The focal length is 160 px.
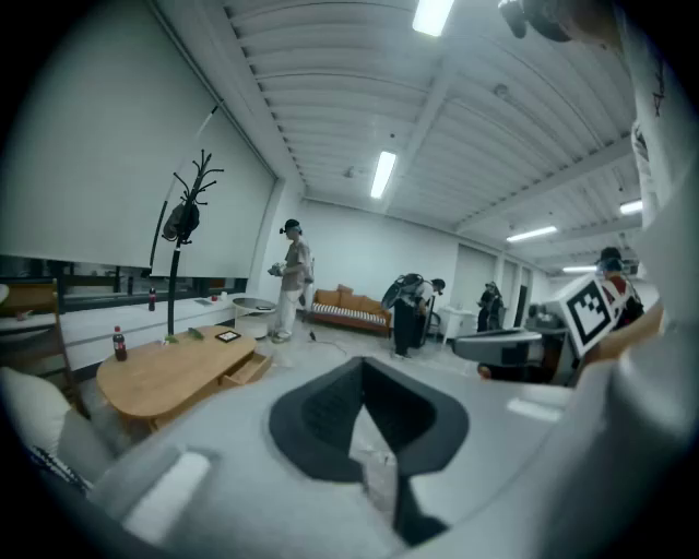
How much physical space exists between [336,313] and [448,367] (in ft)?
6.933

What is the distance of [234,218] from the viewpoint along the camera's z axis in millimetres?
1919

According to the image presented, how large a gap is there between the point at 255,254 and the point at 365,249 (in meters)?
2.309

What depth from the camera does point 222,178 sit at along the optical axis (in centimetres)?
148.0

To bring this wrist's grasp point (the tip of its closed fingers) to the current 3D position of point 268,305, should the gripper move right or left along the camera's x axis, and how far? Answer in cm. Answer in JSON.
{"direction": "left", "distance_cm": 125.3}

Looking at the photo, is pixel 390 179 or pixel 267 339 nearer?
pixel 267 339

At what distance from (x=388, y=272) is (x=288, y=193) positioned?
2.733 metres

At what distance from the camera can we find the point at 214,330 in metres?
0.953

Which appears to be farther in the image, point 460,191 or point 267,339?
point 460,191

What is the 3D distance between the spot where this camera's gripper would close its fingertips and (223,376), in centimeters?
97.7

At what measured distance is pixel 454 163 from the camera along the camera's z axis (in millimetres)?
1881

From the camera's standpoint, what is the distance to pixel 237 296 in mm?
2284

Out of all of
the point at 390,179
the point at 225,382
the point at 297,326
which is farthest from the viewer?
the point at 297,326

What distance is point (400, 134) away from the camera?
1.675m

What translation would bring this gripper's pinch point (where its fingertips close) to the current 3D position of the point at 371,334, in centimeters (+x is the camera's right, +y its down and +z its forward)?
(25.4, 118.5, 316.2)

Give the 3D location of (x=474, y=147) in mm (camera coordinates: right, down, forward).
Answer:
(1430, -1574, 1499)

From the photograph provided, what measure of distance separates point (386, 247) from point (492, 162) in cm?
264.8

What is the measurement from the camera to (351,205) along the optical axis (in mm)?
3670

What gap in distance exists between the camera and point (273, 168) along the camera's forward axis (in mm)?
2372

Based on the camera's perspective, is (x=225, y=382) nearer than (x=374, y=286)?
Yes

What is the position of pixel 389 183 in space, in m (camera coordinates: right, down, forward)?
(0.510, -1.533, 2.576)

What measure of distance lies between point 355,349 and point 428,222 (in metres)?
3.296

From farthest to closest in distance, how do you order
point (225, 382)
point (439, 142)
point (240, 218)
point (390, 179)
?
1. point (390, 179)
2. point (240, 218)
3. point (439, 142)
4. point (225, 382)

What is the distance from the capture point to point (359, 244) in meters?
3.797

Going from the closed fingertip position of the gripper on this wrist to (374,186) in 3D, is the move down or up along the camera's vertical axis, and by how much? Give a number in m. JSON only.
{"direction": "up", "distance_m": 1.437}

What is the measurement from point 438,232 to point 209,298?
4.737 m

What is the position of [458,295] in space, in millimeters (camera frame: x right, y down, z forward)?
(2578, 548, 3929)
